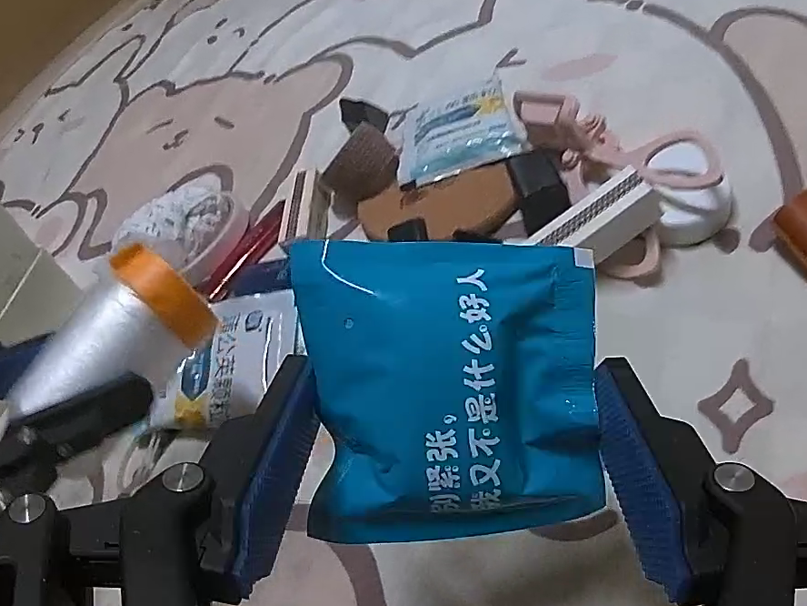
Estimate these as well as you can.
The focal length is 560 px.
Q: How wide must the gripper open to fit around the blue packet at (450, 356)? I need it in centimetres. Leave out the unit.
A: 5.5
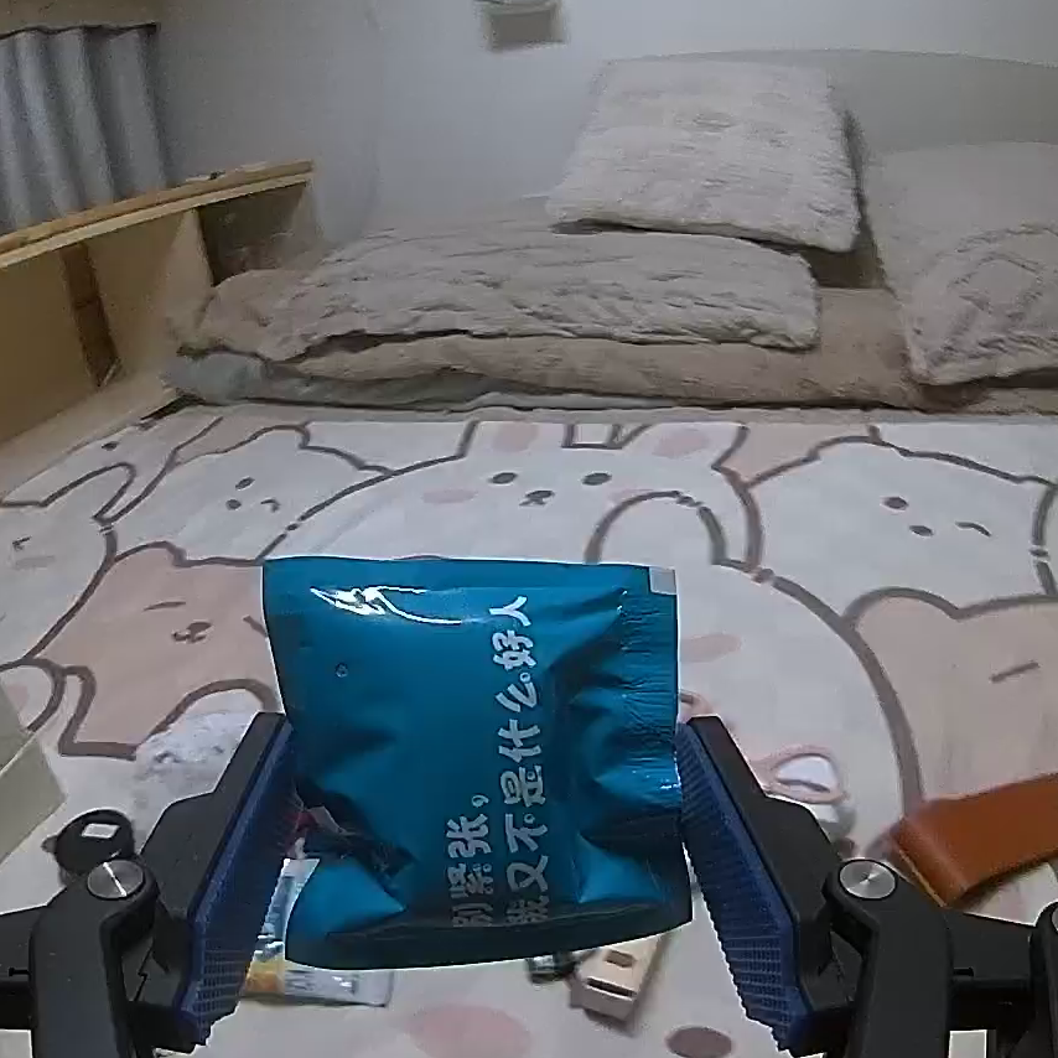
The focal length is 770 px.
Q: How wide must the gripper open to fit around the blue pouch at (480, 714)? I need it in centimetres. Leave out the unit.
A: 5.6
